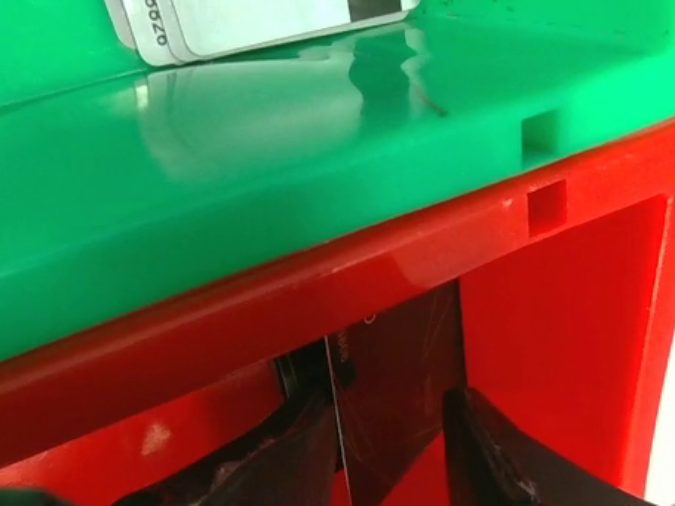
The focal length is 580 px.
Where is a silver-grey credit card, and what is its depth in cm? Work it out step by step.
Position in the image: (263, 9)
Edge pixels: (175, 11), (405, 11)
Size in the image = 405 - 175 = 230 px
Physical size ~ 4.7 cm
Distance from the camera = focal length * physical size / size in the image = 580 * 4.7 / 230 = 11.9 cm
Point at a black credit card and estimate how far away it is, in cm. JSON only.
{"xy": [396, 395], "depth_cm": 16.6}
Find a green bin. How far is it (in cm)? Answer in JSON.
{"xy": [300, 158], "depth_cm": 6.8}
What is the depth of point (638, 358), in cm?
11.4
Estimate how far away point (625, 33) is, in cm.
8.7
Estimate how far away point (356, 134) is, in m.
0.073
